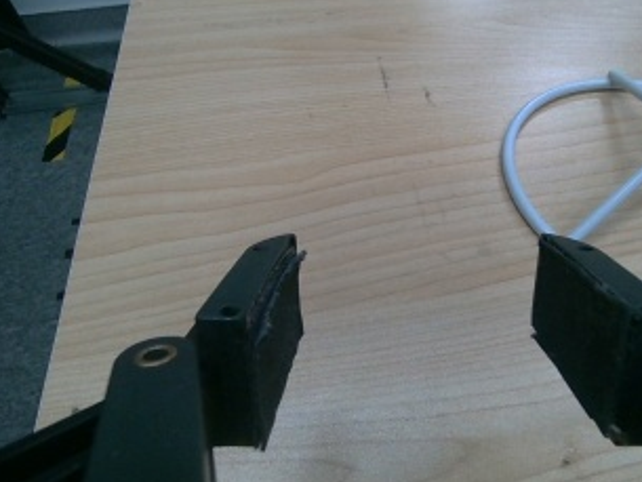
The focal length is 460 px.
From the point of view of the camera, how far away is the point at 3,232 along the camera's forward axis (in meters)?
1.084

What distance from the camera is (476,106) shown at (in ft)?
0.767

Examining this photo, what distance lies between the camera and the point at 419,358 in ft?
0.527

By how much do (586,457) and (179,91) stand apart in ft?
0.831

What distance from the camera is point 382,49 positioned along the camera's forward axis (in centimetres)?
26.8

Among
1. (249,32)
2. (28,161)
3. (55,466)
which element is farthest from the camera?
(28,161)

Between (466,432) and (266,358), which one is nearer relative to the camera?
(266,358)

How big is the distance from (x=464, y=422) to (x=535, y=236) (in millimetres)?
84

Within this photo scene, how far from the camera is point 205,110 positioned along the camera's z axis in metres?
0.249

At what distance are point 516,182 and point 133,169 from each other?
179mm

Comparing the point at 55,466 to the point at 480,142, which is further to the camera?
the point at 480,142

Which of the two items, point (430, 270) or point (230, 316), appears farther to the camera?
point (430, 270)

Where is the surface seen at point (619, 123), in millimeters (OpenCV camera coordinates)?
(153, -61, 218)

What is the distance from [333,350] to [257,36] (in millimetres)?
208

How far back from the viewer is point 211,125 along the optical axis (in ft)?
0.795

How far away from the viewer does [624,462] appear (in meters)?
0.134

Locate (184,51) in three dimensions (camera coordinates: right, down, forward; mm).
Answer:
(-80, -113, 282)

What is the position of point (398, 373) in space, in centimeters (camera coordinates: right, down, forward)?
(2.8, 4.7, 15.9)

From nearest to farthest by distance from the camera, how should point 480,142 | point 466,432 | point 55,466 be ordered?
point 55,466, point 466,432, point 480,142

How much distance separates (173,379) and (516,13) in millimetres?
309

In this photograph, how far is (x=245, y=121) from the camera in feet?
0.792

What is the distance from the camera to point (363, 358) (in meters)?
0.163

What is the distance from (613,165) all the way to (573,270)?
15.7cm
